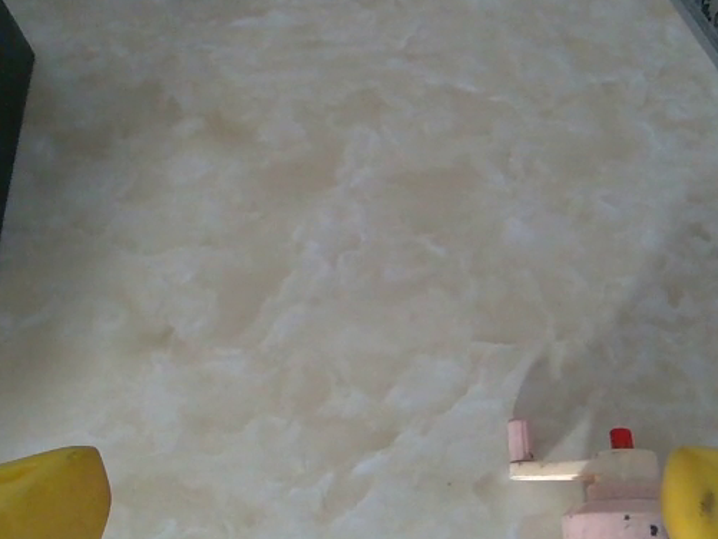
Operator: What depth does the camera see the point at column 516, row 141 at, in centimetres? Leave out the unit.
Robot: 34.3
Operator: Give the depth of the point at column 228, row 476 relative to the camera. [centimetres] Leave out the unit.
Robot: 25.2
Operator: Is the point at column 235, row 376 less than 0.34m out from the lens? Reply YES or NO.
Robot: YES
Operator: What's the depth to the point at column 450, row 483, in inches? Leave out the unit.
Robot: 10.0
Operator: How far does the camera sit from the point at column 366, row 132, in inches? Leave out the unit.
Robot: 13.4
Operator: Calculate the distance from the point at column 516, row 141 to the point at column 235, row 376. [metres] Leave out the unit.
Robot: 0.215
